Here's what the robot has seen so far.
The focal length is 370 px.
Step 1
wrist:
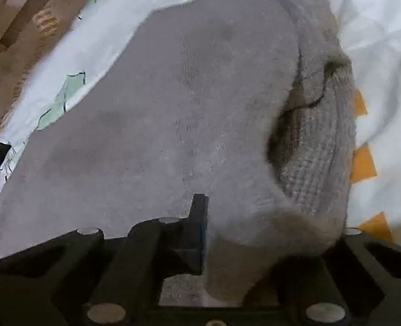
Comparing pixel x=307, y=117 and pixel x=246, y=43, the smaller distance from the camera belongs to pixel x=307, y=117.
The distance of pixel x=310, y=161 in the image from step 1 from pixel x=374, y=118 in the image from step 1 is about 0.028 meters.
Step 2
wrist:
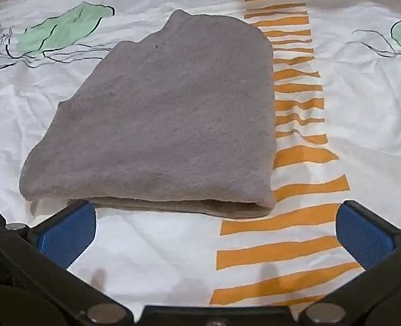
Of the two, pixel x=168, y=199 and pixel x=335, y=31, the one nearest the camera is pixel x=168, y=199.
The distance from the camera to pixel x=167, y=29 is 0.382 meters.
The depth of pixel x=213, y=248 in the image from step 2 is 0.246 meters.
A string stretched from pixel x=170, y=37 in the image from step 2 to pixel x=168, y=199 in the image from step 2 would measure 0.188 meters.
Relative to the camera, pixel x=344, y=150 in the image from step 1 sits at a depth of 0.109 meters.
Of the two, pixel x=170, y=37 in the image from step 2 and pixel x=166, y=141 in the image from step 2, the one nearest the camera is pixel x=166, y=141 in the image from step 2.
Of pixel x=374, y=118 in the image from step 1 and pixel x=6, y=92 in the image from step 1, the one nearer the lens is pixel x=374, y=118 in the image from step 1.
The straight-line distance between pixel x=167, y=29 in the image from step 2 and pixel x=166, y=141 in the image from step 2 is 0.169 meters.
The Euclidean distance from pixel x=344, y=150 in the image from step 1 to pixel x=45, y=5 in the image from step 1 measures 1.332 meters.
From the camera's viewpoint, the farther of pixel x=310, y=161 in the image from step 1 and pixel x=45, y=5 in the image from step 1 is pixel x=45, y=5 in the image from step 1.
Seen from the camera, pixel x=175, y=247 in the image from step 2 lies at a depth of 0.254 meters.
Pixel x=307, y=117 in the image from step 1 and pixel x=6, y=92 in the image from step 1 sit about 1.124 meters from each other.
